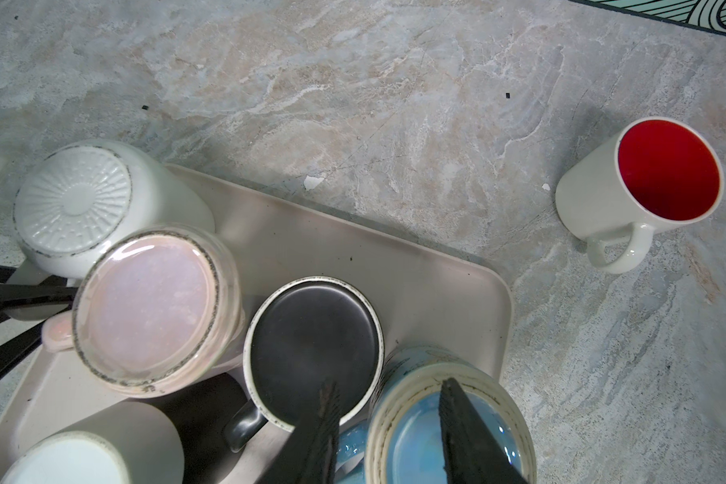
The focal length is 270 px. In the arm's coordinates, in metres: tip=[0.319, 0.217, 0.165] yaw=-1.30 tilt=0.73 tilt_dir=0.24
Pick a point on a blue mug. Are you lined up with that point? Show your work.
Blue mug: pixel (397, 439)
Going straight down, the gripper lands at: (383, 365)
Error right in the image ≈ 0.007 m
Error up in the image ≈ -0.029 m
Image right, in the arm's axes = (cos(yaw), sin(yaw)) = (cos(-1.30), sin(-1.30)) = (0.267, -0.964)
Image up, in the arm's axes = (-sin(yaw), cos(yaw)) = (0.964, 0.267)
Move = error right * image right + error up * image up = 0.007 * (0.267, -0.964) + (-0.029) * (0.964, 0.267) = (-0.026, -0.014) m
Goal = tip + move = (0.319, 0.217) + (-0.026, -0.014) = (0.293, 0.203) m
Length of the move = sqrt((-0.026)^2 + (-0.014)^2) = 0.030 m
Lined up (within 0.02 m)? 0.030 >= 0.02, so no
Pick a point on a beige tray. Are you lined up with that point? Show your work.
Beige tray: pixel (441, 299)
Going straight down, the gripper lands at: (383, 365)
Error right in the image ≈ 0.057 m
Error up in the image ≈ 0.041 m
Image right, in the arm's axes = (cos(yaw), sin(yaw)) = (cos(-1.30), sin(-1.30)) = (0.267, -0.964)
Image up, in the arm's axes = (-sin(yaw), cos(yaw)) = (0.964, 0.267)
Move = error right * image right + error up * image up = 0.057 * (0.267, -0.964) + 0.041 * (0.964, 0.267) = (0.055, -0.044) m
Goal = tip + move = (0.319, 0.217) + (0.055, -0.044) = (0.374, 0.173) m
Length of the move = sqrt(0.055^2 + (-0.044)^2) = 0.070 m
Lined up (within 0.02 m)? 0.070 >= 0.02, so no
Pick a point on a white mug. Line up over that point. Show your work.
White mug: pixel (648, 184)
Going straight down, the gripper lands at: (383, 365)
Error right in the image ≈ 0.251 m
Error up in the image ≈ 0.141 m
Image right, in the arm's axes = (cos(yaw), sin(yaw)) = (cos(-1.30), sin(-1.30)) = (0.267, -0.964)
Image up, in the arm's axes = (-sin(yaw), cos(yaw)) = (0.964, 0.267)
Move = error right * image right + error up * image up = 0.251 * (0.267, -0.964) + 0.141 * (0.964, 0.267) = (0.203, -0.204) m
Goal = tip + move = (0.319, 0.217) + (0.203, -0.204) = (0.522, 0.013) m
Length of the move = sqrt(0.203^2 + (-0.204)^2) = 0.288 m
Lined up to begin with (within 0.02 m)? 0.288 >= 0.02, so no
